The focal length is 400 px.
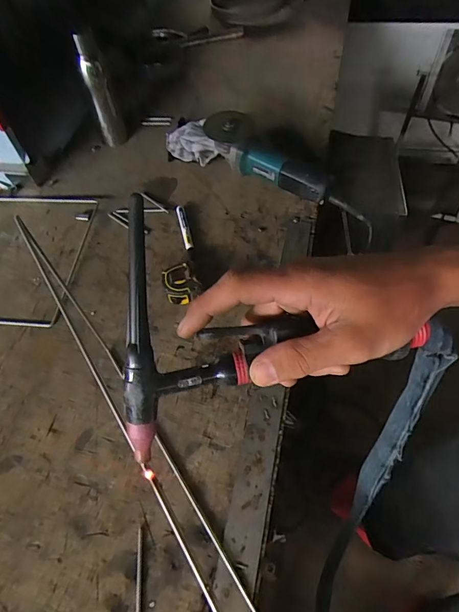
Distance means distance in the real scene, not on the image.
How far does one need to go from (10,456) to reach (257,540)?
0.36 m

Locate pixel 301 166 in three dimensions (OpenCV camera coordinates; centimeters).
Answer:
(14.8, -28.4, 82.3)

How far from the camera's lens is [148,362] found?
250mm

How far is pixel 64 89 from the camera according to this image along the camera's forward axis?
839 mm

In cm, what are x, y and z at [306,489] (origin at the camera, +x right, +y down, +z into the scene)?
(22.4, 53.4, 117.3)

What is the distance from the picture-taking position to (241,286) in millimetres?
234

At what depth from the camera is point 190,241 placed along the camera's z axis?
76.1 cm

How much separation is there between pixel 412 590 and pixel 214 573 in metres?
0.89

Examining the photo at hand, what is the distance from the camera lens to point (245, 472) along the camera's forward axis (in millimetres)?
542

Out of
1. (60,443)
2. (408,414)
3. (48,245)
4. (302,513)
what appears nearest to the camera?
(408,414)

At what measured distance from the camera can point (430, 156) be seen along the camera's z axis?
6.560 feet

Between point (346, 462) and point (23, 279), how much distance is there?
3.157 feet

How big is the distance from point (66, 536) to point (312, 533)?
85.3 centimetres

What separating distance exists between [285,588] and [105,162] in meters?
1.19

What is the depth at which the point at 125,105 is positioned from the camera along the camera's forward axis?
0.96 meters

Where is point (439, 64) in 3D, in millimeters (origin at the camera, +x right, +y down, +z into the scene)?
(798, -921, 1535)

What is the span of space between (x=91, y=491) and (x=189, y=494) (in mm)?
133

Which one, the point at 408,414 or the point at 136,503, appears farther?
the point at 136,503

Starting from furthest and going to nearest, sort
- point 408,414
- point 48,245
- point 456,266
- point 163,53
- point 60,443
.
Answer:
point 163,53, point 48,245, point 60,443, point 408,414, point 456,266

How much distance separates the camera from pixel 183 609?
46.8 centimetres

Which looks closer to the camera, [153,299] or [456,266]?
[456,266]

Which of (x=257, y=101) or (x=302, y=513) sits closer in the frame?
(x=257, y=101)

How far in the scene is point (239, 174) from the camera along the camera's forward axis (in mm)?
852
